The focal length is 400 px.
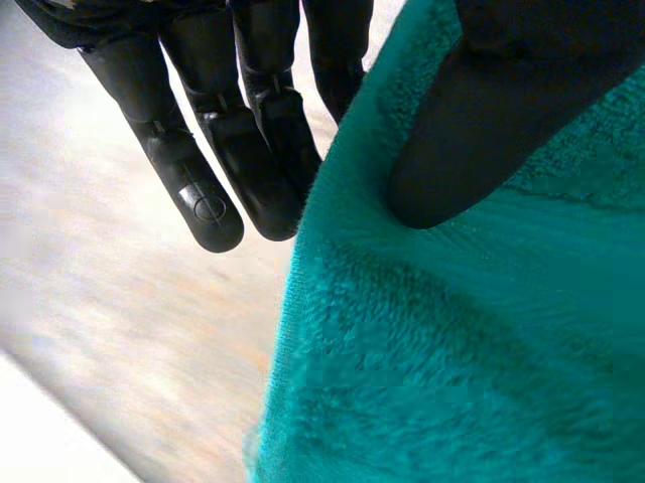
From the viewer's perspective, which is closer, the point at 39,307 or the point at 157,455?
the point at 157,455

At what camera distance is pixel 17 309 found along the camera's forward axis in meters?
0.669

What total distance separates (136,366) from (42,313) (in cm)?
21.1

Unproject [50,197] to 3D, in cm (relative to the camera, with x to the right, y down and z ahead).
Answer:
(-50.4, -8.8, 72.5)

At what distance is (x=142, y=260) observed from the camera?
65.2 cm

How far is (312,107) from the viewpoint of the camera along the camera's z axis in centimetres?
65.2

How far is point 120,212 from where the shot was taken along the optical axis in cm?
69.3

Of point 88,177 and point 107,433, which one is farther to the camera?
point 88,177

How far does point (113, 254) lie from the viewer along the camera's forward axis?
670 mm

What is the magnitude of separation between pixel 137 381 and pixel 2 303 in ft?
1.003

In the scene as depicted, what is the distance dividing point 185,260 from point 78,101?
0.438 meters

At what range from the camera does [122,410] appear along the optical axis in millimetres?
583

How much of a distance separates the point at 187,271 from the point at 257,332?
0.525 ft

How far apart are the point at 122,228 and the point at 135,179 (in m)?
0.095

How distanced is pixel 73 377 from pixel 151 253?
0.227m

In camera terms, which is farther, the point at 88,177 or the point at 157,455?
the point at 88,177

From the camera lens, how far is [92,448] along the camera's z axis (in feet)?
1.847

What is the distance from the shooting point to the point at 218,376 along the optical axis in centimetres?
55.3

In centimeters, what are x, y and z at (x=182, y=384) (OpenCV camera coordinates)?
(-20.2, 20.2, 56.6)

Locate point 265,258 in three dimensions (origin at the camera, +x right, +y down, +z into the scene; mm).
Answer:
(-85, 19, 584)

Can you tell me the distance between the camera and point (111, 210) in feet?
2.293
